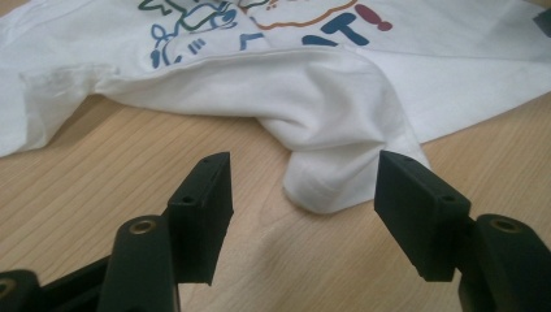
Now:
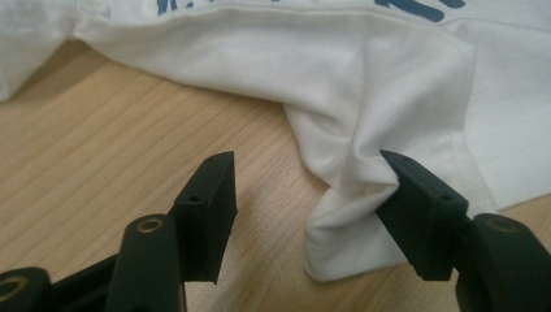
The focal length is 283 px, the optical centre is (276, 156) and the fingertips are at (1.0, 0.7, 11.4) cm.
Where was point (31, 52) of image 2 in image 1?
[63, 108]
